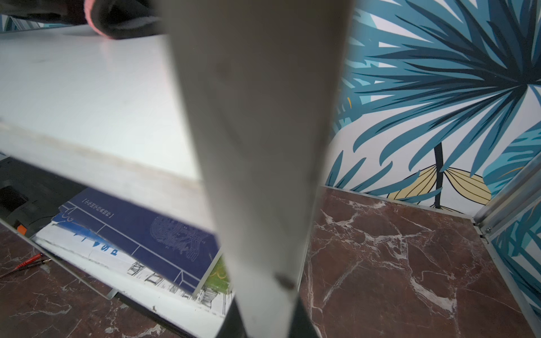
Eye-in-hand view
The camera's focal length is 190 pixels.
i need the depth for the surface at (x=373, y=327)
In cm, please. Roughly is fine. That's 29cm.
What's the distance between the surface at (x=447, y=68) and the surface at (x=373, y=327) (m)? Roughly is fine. Around 0.42m.
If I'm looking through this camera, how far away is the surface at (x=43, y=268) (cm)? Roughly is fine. Close to 36cm.
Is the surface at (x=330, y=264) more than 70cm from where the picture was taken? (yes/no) No
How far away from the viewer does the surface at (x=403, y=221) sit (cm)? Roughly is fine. Estimated at 43cm.
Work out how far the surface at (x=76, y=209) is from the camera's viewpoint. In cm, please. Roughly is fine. Around 20cm.
